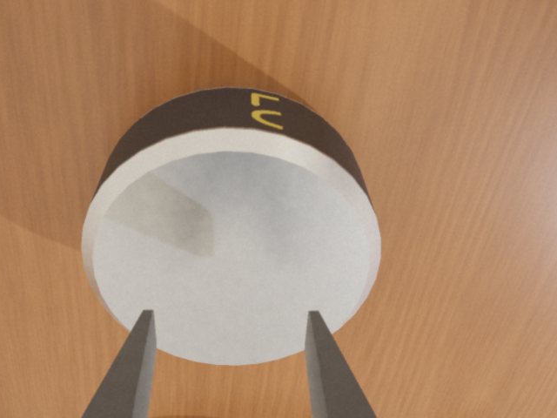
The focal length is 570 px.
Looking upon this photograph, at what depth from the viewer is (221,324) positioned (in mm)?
171

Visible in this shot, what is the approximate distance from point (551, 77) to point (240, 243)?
0.336 feet

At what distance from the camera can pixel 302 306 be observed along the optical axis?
0.168 meters

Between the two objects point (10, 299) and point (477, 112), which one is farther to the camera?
point (10, 299)

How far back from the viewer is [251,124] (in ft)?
0.467

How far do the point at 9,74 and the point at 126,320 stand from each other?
0.258 ft

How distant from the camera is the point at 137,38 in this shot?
157mm

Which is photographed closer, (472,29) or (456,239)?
(472,29)

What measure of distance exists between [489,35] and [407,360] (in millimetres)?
133

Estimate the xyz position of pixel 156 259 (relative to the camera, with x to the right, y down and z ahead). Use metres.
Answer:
(-0.034, 0.014, 0.156)

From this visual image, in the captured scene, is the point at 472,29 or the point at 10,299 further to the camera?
the point at 10,299

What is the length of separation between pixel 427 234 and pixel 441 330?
0.049 meters

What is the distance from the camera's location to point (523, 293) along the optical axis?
8.59 inches

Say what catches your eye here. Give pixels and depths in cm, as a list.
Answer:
- can (231, 226): 15.1 cm

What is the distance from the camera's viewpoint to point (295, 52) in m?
0.162

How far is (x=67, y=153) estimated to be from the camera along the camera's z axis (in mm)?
175

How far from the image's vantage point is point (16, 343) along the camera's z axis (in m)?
0.220

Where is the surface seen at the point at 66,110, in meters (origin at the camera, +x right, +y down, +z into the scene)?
(-0.063, -0.029, 0.167)
